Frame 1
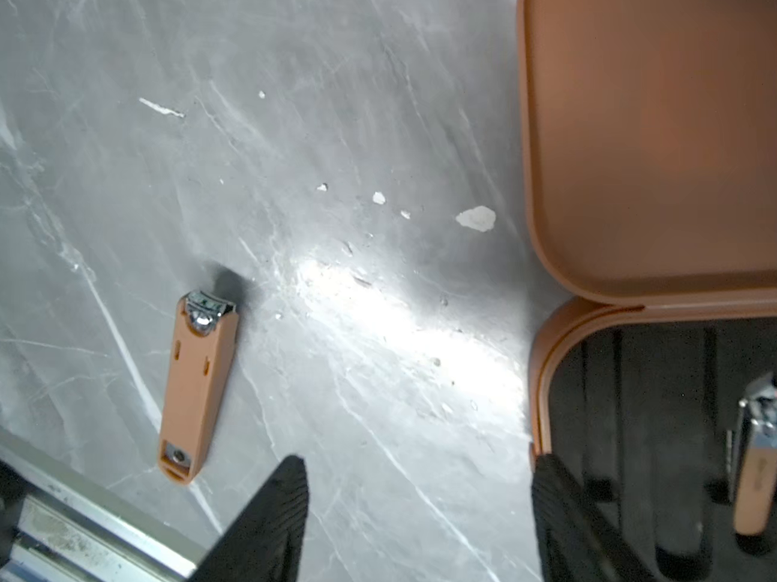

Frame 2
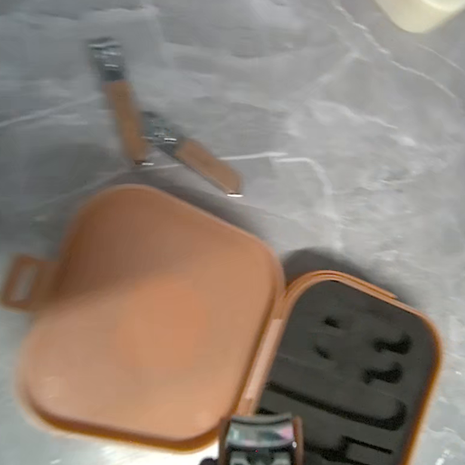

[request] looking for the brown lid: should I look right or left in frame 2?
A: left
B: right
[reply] A
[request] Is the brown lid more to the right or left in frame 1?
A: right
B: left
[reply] A
